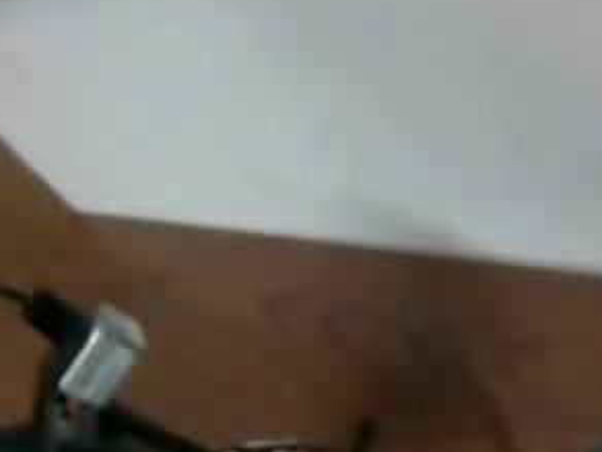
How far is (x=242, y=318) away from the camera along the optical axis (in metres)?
0.789

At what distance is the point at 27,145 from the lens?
1.042m

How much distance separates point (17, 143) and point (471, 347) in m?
0.774

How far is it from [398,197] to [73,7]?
1.231ft

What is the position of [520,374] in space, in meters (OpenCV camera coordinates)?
(0.193, 0.130, 0.566)

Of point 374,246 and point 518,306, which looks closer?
point 518,306

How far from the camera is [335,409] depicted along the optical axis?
2.093 ft

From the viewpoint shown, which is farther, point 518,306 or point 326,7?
point 518,306

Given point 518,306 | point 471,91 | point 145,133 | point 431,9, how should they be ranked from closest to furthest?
point 431,9 < point 471,91 < point 518,306 < point 145,133

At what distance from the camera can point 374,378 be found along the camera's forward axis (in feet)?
2.100

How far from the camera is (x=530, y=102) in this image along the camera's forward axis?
0.490m

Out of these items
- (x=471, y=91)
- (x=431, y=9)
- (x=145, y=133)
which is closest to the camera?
(x=431, y=9)

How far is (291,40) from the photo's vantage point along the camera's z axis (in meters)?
0.571

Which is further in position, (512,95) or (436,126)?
(436,126)

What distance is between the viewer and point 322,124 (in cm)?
64.0

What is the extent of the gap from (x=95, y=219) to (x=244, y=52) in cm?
59.0

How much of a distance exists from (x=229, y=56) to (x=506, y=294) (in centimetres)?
34.1

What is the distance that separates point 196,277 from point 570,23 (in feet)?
1.919

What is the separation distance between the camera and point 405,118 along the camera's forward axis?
0.573 meters

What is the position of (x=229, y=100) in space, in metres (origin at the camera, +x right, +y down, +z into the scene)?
(-0.068, -0.124, 0.682)

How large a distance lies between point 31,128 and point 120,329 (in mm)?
739

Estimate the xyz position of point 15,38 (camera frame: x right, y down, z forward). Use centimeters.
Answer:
(-32.4, -21.3, 80.9)

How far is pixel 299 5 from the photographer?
0.535 m
